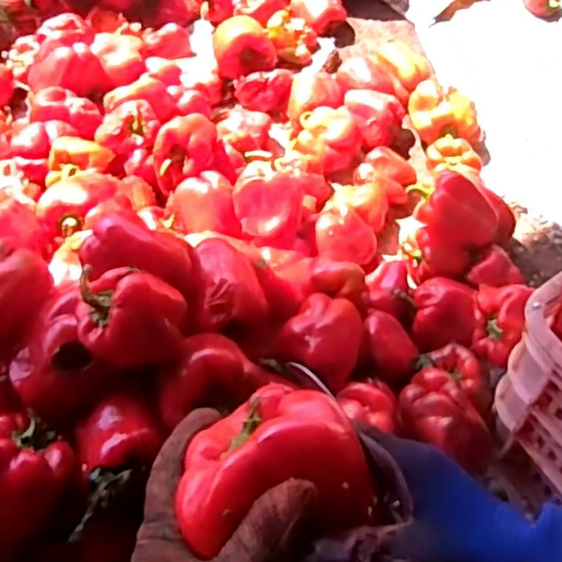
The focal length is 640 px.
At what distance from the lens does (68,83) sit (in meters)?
0.98

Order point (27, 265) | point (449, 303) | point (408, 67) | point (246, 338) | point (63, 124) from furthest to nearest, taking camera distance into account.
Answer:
point (408, 67)
point (63, 124)
point (449, 303)
point (246, 338)
point (27, 265)

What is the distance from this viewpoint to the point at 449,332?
810 mm

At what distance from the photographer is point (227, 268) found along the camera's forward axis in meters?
0.69

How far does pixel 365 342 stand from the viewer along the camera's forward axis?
75.6cm

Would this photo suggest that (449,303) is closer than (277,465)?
No

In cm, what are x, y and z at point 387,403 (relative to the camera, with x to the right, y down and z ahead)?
(11.3, 12.3, 70.0)

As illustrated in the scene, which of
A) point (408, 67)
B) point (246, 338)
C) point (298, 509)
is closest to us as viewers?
point (298, 509)

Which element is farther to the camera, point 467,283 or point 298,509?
point 467,283

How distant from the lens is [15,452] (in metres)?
0.59

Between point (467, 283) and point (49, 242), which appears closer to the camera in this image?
point (49, 242)

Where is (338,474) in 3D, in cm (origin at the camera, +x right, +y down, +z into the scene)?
(2.8, 8.9, 32.4)

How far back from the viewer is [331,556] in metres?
0.31

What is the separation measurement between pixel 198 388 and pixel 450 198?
40.7cm

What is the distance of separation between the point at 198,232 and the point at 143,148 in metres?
0.17

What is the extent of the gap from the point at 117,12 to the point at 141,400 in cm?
82.4

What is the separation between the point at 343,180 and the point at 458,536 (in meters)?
0.78

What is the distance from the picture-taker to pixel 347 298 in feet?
2.53

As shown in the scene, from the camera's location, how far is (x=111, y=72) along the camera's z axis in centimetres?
101.5

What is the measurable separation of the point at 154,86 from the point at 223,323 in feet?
1.50

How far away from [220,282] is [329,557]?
396 mm

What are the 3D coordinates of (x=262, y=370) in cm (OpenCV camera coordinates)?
(-1.8, 8.8, 69.7)

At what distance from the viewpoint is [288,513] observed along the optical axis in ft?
0.98
